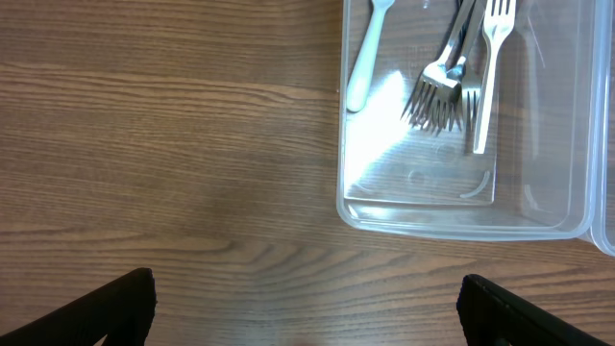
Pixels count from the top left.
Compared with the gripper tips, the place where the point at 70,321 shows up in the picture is lower.
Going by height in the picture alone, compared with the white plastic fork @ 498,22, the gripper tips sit lower.
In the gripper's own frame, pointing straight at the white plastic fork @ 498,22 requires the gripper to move up.
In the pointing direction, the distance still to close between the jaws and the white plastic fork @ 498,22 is 27.0 cm.
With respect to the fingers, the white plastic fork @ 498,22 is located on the right.
